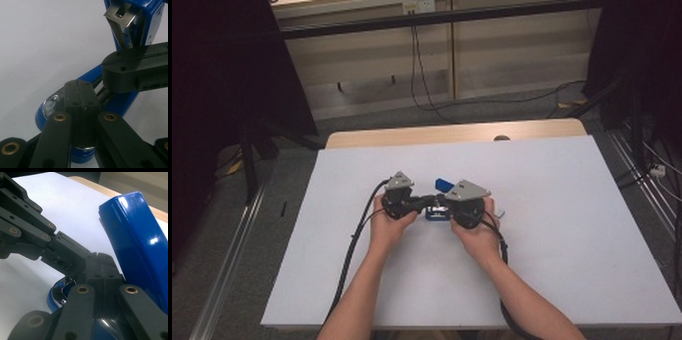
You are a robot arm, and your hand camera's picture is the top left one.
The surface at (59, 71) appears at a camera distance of 17.0 centimeters.
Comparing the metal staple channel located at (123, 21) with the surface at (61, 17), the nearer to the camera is the metal staple channel located at (123, 21).
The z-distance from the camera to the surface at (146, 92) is 18.6 centimeters.
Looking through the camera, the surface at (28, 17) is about 22.8 centimeters away.
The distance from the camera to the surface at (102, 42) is 23.2 centimeters.
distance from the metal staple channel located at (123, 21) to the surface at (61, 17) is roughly 19.4 centimeters
